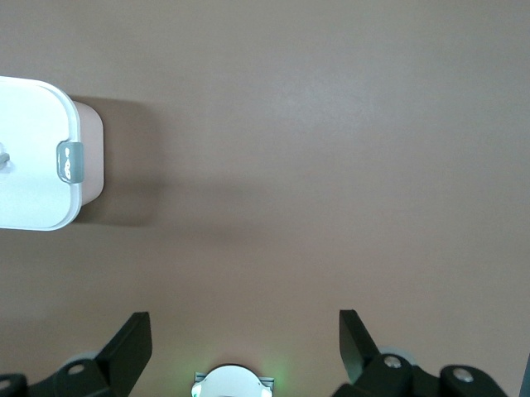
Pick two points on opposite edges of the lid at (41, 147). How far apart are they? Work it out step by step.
Physical size ≈ 23.4 cm
Edges: (41, 82), (41, 229)
Size in pixels = 229 - 82 = 147 px
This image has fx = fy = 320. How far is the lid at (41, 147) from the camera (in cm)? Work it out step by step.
Distance from the camera = focal length · physical size / size in pixels = 320 · 23.4 / 147 = 50.9 cm
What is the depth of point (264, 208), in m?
0.667
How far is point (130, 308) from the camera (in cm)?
71.8
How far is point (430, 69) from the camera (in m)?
0.608
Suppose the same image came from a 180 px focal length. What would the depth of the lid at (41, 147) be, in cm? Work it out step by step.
Distance from the camera = focal length · physical size / size in pixels = 180 · 23.4 / 147 = 28.7 cm
